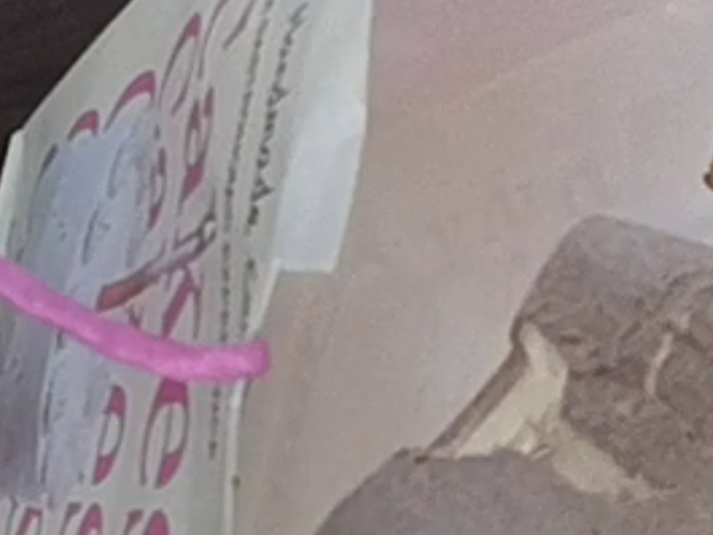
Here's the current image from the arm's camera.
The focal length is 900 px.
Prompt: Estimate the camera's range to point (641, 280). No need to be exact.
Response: 0.10 meters

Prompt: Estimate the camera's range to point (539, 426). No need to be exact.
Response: 0.10 meters

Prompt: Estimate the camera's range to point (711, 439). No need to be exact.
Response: 0.08 meters

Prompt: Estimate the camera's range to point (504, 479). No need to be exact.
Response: 0.09 meters

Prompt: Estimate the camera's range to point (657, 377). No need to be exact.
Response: 0.09 meters

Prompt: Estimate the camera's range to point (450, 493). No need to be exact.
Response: 0.10 meters

